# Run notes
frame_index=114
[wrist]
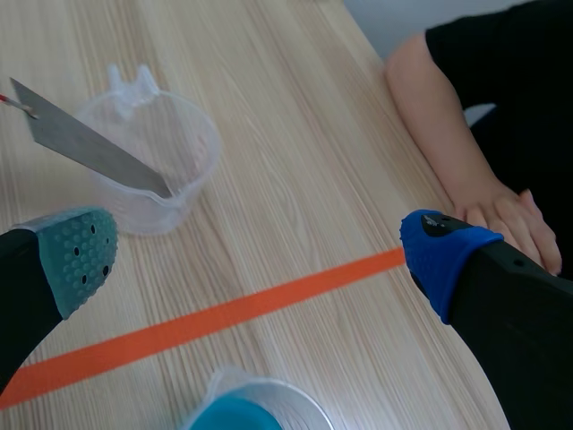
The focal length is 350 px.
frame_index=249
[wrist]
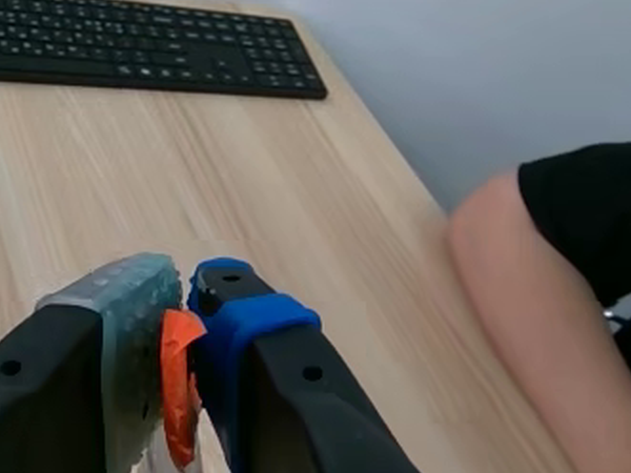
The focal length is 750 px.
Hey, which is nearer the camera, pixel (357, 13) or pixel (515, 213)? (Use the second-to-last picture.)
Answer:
pixel (515, 213)
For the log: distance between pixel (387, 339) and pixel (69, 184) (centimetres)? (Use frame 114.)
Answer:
31.4
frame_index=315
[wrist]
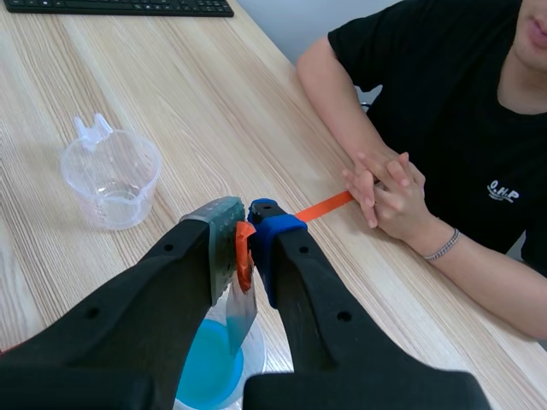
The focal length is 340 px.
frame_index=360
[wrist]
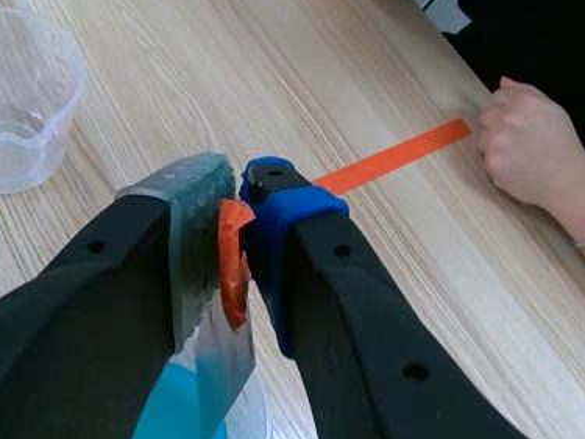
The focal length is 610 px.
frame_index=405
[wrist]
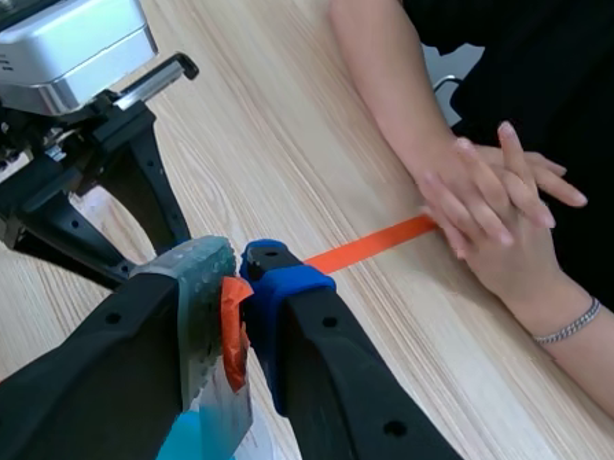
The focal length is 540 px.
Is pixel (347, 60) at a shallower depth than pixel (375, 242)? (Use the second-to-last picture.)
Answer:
no
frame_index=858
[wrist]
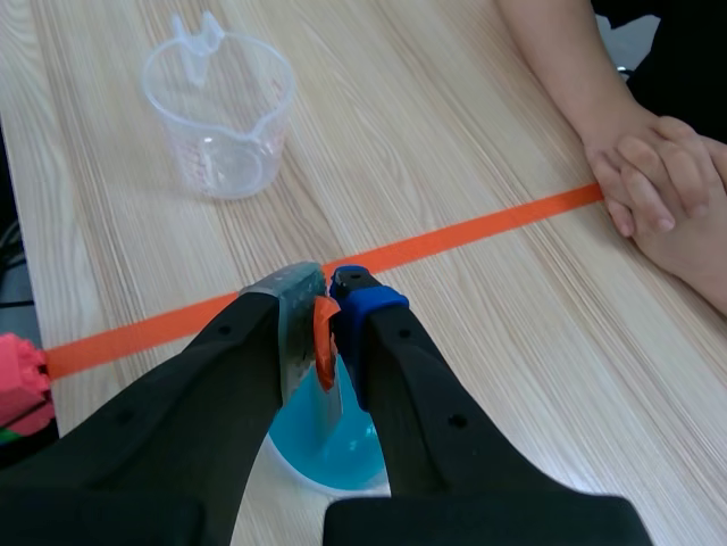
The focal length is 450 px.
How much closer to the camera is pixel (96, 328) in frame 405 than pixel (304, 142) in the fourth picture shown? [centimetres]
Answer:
41.7
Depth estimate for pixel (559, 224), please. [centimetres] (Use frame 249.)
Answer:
57.7
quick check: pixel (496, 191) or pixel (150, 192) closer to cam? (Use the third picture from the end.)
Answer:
pixel (150, 192)
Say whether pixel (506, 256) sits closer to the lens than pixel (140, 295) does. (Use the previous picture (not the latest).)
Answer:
no
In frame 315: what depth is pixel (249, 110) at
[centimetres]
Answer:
58.9
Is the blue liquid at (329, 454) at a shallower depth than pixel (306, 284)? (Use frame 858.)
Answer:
no
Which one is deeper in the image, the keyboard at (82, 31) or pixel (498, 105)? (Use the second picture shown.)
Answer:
pixel (498, 105)
